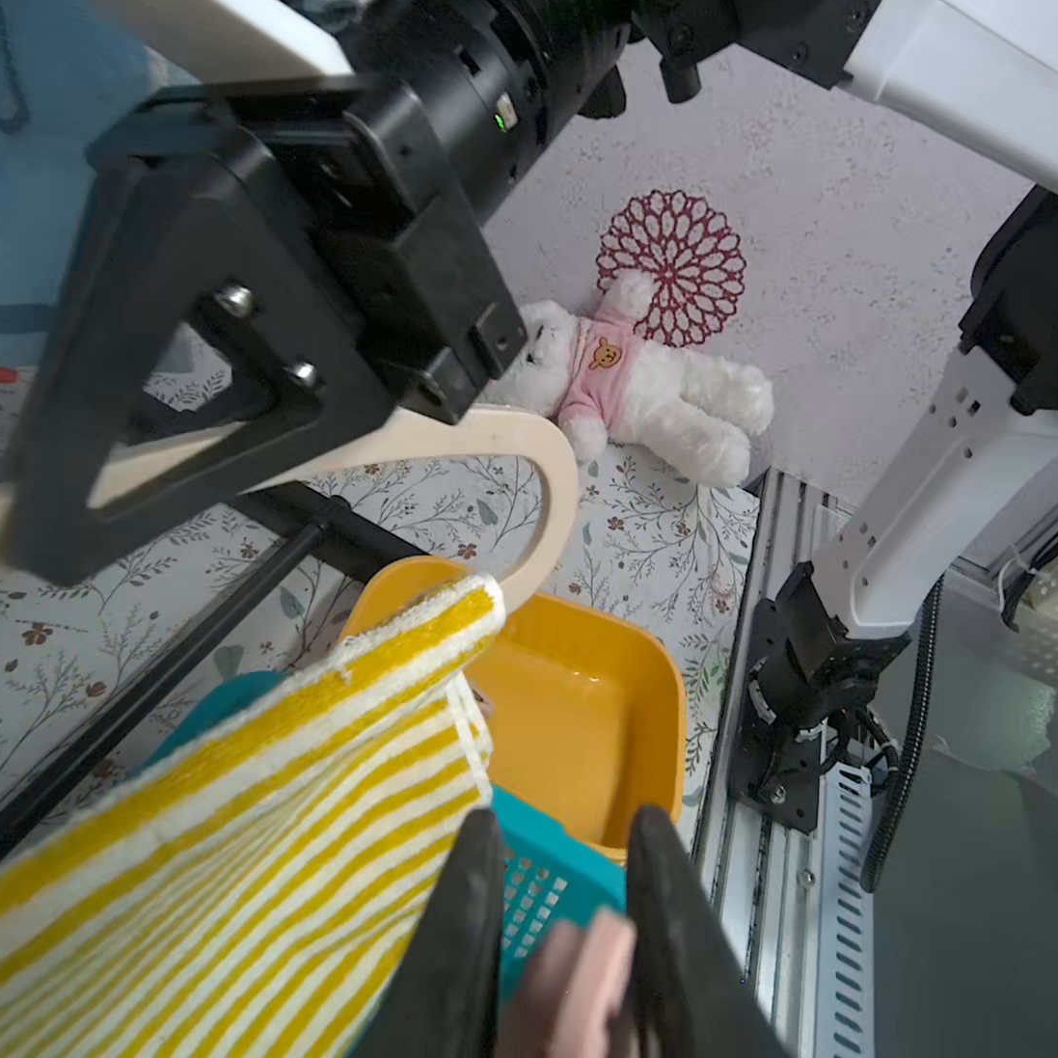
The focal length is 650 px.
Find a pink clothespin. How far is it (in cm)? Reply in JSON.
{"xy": [585, 972], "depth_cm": 6.9}
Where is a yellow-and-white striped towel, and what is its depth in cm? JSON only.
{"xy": [195, 852], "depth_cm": 17.6}
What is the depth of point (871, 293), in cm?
66.1
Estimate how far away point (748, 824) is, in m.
0.49
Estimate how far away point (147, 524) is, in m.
0.13
